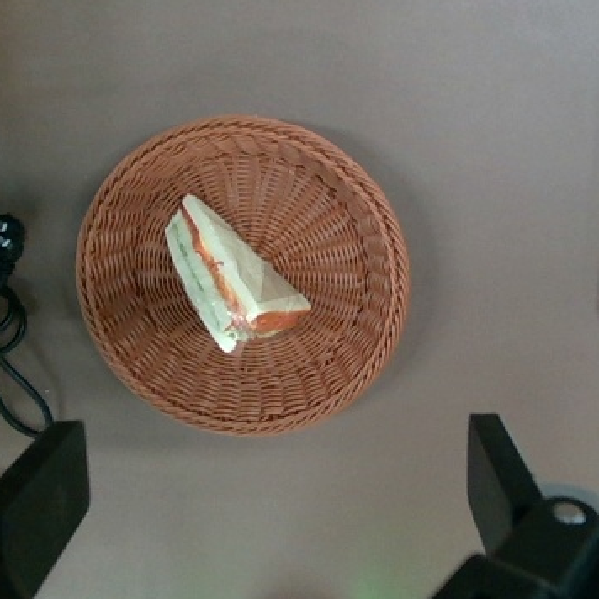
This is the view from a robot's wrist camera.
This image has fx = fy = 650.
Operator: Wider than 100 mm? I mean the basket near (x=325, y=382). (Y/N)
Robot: Y
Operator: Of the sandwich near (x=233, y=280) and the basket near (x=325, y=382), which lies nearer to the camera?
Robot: The sandwich is nearer.
